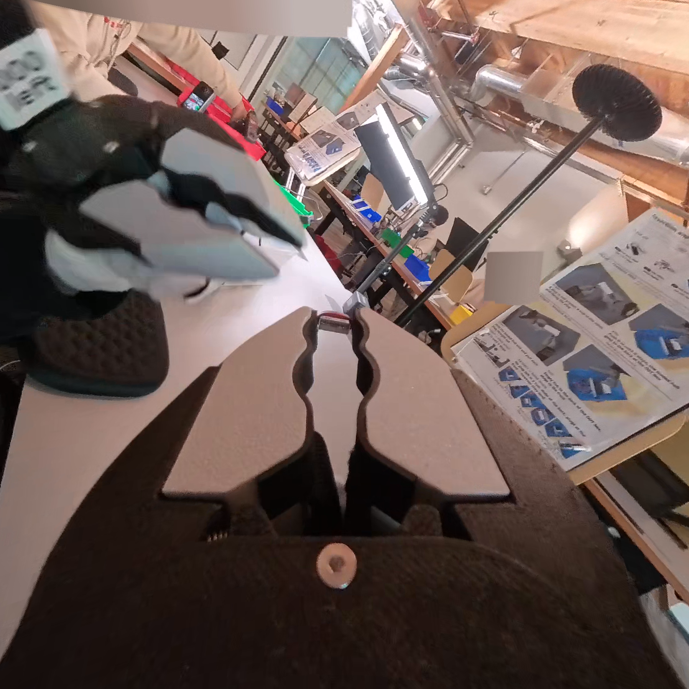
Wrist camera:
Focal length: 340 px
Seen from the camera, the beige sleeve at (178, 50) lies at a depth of 36.4 inches.
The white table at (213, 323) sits 19.8 inches from the camera.
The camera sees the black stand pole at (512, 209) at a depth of 65.3 inches.
